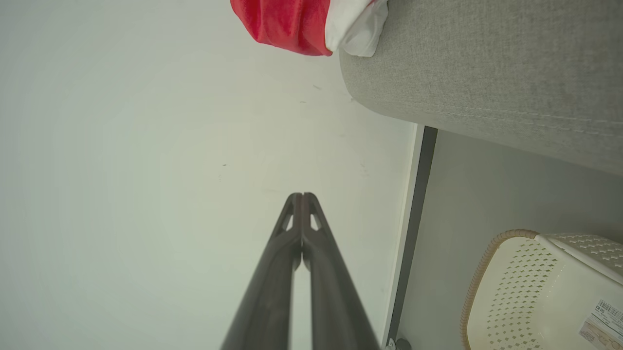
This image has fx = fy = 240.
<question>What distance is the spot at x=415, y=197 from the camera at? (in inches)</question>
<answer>roughly 28.1in</answer>
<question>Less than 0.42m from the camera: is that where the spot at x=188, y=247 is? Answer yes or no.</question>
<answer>no</answer>
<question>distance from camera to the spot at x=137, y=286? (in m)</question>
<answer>roughly 0.740m</answer>
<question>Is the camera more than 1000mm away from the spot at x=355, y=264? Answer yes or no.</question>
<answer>no</answer>
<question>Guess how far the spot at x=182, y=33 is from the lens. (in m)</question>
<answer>roughly 0.482m</answer>
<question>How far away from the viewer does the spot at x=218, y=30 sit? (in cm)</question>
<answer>roughly 48.8cm</answer>
